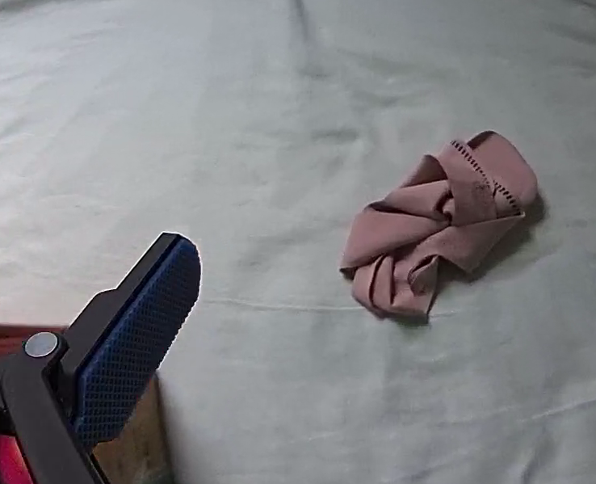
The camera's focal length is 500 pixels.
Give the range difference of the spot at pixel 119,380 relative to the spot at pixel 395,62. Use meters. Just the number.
-0.259

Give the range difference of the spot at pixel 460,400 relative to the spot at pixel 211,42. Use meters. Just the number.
-0.134

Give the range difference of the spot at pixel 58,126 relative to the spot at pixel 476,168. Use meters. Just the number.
0.107

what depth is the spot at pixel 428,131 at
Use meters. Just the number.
0.323

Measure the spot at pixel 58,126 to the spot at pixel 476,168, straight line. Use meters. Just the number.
0.343

